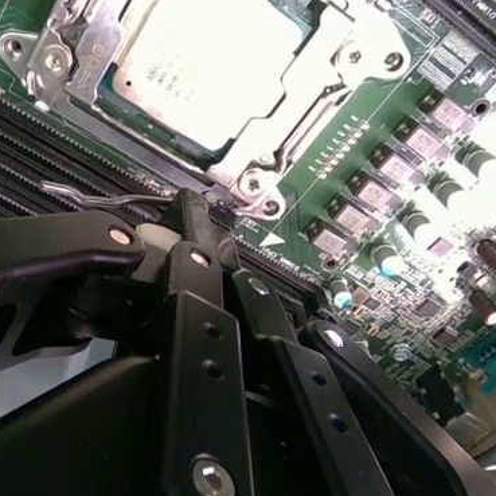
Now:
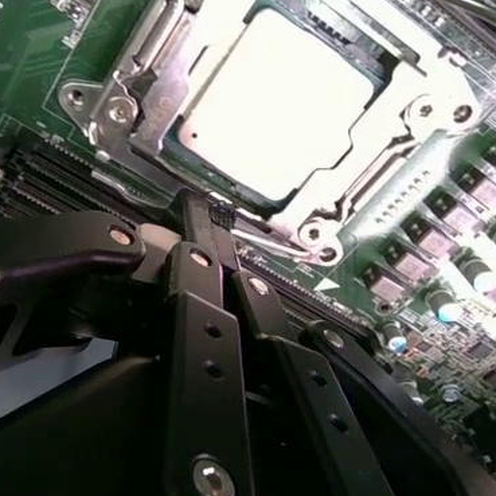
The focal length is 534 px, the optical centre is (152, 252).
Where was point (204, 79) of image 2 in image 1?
[136, 26]
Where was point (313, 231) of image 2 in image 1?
[253, 183]
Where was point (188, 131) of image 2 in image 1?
[122, 78]
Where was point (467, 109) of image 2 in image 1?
[398, 57]
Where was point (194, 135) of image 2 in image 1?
[128, 82]
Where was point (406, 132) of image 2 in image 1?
[339, 80]
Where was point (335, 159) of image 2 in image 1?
[269, 107]
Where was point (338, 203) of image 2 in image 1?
[276, 154]
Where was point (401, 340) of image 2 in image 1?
[346, 296]
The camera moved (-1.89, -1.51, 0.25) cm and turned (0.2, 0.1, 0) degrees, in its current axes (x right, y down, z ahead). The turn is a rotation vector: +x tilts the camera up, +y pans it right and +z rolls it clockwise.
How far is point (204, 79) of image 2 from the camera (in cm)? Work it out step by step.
In image 1: (136, 26)
Lens distortion: small
With the camera's turn undone = (136, 26) rotated by (-0.2, -0.1, 0) degrees = (135, 28)
Shift in x = 135 - 204 = -69 px
Pixels from centre = 135 - 152 = -17 px
Depth = (focal length · move right - pixels from centre · move ahead) / shift = (534 · (-1.89) - (-17) · 0.25) / (-69) = (-1009.26 - (-4.25)) / (-69) = -1005.01 / (-69) = 14.6 cm
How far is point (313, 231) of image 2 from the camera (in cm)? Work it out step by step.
In image 1: (253, 183)
Lens distortion: small
With the camera's turn undone = (253, 183) rotated by (-0.2, -0.1, 0) degrees = (252, 185)
Shift in x = 252 - 313 = -61 px
Pixels from centre = 252 - 152 = 100 px
Depth = (focal length · move right - pixels from centre · move ahead) / shift = (534 · (-1.89) - 100 · 0.25) / (-61) = (-1009.26 - 25) / (-61) = -1034.26 / (-61) = 17.0 cm
